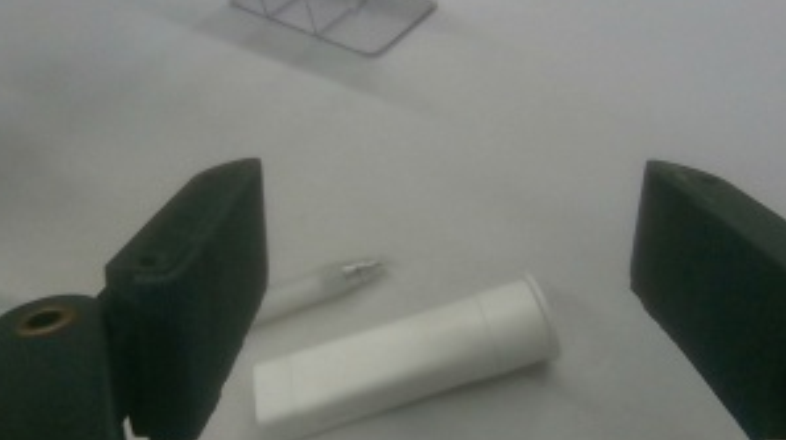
Prompt: Can you estimate how long the white tube is? Answer in a sentence.
Response: At its longest, the white tube measures roughly 8.7 cm.

Prompt: Can I get the width of the white tube? Answer in a sentence.
Response: To fit around the white tube, the fingers should spread 2.4 cm.

